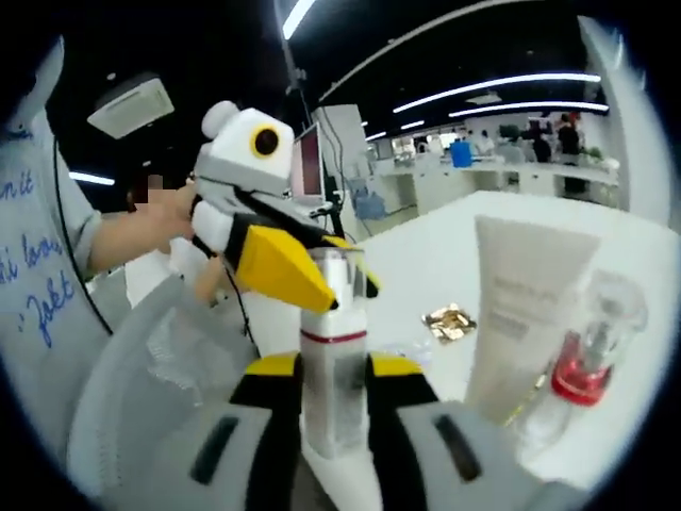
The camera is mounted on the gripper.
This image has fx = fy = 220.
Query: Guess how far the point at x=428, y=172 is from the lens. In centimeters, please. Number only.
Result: 257.6
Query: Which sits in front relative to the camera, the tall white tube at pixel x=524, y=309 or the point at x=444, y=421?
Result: point at x=444, y=421
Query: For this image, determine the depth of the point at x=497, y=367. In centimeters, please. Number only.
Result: 8.1
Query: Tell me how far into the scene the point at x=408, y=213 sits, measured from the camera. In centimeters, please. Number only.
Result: 353.6
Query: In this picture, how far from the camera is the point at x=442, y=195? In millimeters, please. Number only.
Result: 2517
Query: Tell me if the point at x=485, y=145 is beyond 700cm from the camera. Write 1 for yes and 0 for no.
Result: 0
